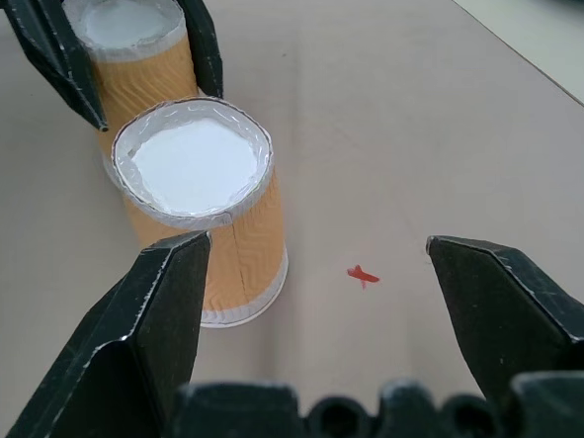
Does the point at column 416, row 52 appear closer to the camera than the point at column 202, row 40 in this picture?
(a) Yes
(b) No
(b)
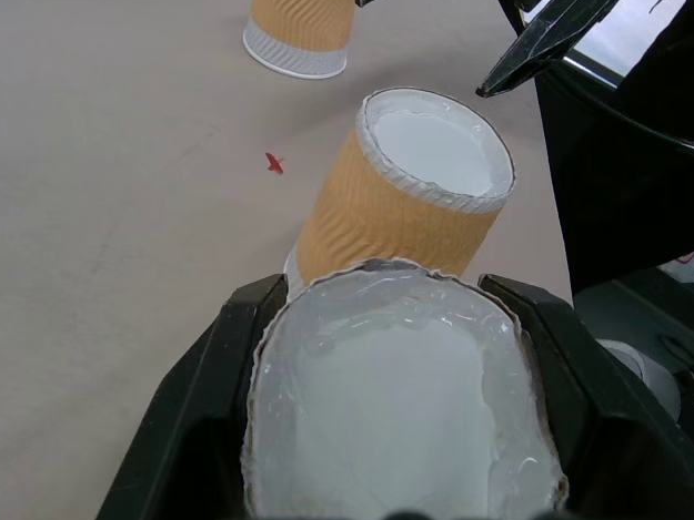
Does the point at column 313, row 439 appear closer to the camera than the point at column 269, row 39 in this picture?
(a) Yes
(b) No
(a)
